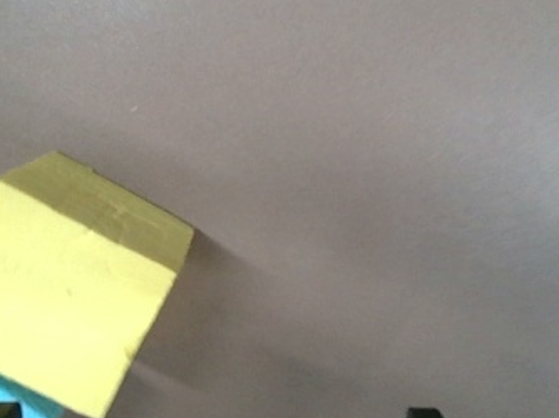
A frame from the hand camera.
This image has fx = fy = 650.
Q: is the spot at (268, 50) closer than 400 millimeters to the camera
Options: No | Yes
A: Yes
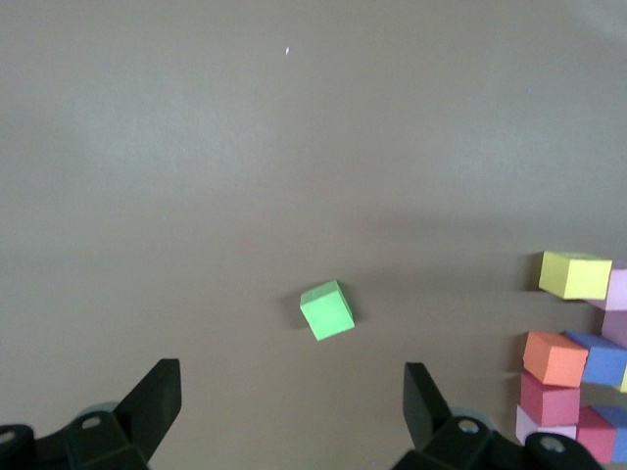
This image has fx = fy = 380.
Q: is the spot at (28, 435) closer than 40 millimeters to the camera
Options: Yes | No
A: No
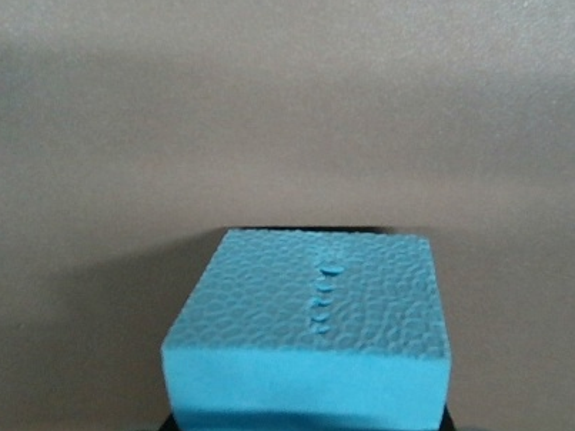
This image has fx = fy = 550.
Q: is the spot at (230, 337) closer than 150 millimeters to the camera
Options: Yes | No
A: Yes
